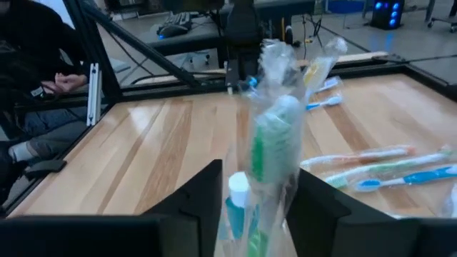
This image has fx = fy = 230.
Pushing the toothbrush at (370, 185) rightward: does that bring it nearer the image centre? -> No
Is a rightward move in the image the correct choice for getting from the toothbrush at (370, 185) to the white cap at (238, 184)? -> No
